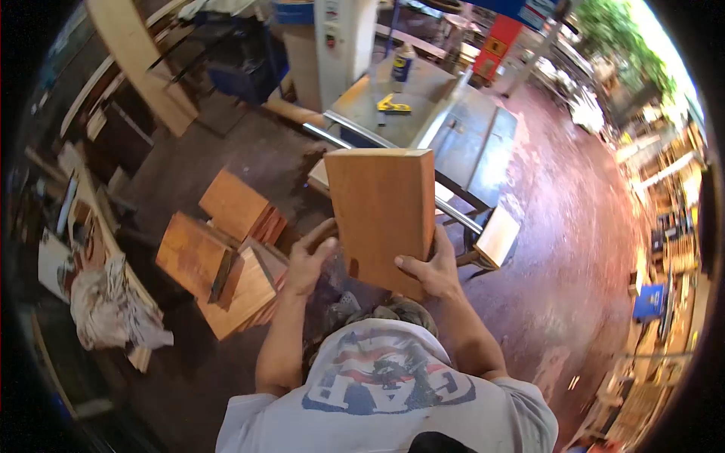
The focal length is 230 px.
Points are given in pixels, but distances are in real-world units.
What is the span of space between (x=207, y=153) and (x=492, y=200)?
1996 mm

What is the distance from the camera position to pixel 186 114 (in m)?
1.455

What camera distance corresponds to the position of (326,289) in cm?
133.5

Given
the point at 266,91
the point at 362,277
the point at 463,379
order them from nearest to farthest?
the point at 463,379
the point at 362,277
the point at 266,91

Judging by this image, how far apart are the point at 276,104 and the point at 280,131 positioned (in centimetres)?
22.1

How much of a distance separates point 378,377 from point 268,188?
1518 millimetres

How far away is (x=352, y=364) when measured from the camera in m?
0.311

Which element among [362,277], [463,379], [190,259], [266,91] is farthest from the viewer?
[266,91]

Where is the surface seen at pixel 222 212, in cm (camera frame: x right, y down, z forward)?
(-51.6, -3.6, 74.6)

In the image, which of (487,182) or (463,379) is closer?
(463,379)

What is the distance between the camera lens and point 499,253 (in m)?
0.997

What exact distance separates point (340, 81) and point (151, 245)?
2.366 meters

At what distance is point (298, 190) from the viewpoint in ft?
5.126

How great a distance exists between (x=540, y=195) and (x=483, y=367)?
1.993 m

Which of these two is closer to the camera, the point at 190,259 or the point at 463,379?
the point at 463,379

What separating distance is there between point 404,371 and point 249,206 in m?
0.691

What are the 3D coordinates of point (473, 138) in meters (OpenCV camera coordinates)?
(0.371, -0.280, 0.678)

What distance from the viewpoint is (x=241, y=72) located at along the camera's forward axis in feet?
4.503

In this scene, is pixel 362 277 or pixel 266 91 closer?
pixel 362 277

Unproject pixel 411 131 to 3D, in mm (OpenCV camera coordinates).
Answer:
(149, -277, 664)

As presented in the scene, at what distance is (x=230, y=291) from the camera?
639 mm

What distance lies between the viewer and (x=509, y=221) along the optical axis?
102.5 centimetres

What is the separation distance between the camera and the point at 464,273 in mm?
1383
